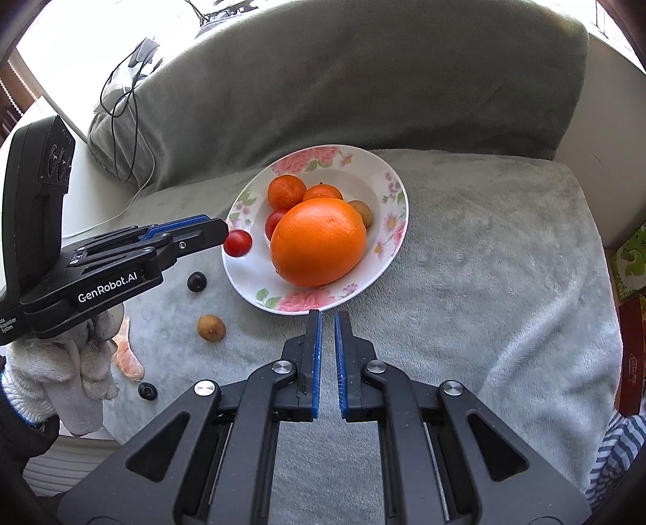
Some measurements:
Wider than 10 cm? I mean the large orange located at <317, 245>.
no
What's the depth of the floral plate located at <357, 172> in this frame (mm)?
~235 mm
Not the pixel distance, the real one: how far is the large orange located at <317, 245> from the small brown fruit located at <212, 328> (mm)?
~130 mm
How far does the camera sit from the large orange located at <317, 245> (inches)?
~6.5 in
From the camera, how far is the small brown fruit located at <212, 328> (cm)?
~20.6 cm
